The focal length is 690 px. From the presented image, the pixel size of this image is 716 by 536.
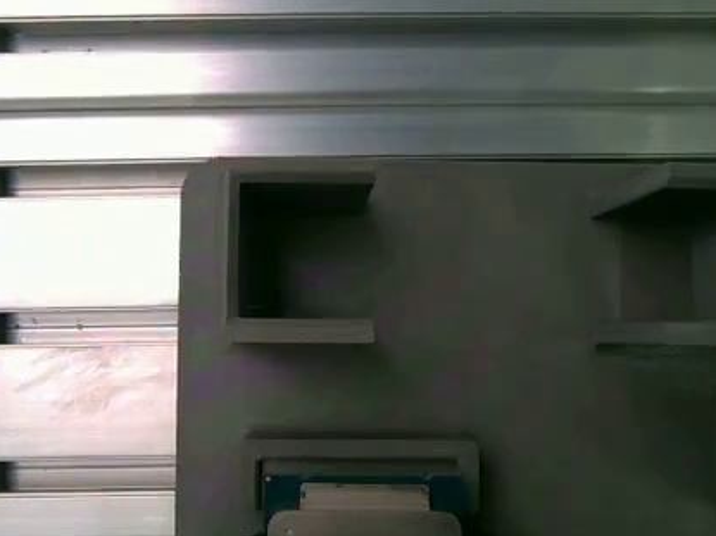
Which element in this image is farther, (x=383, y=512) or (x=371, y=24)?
(x=371, y=24)

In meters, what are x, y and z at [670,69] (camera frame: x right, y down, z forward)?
(0.087, -0.055, 0.198)

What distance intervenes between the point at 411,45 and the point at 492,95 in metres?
0.026

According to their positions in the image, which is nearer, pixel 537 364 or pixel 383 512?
pixel 383 512

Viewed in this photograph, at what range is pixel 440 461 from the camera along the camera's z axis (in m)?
0.166

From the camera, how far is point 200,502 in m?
0.172

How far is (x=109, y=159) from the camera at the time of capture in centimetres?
18.5

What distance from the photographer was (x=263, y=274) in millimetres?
173

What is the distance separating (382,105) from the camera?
191 millimetres

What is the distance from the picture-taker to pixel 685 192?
0.152m

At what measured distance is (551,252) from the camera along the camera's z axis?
0.184 meters

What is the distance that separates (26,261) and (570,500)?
15.8 cm

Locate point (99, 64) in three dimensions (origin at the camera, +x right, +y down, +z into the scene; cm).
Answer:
(-7.2, -5.6, 18.7)

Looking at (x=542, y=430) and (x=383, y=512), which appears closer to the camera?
(x=383, y=512)

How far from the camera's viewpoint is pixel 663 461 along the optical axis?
182 millimetres

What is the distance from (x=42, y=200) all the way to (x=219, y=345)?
2.49 inches

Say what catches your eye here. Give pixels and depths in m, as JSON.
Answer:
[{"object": "grey fixture", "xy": [546, 447], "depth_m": 0.180}]
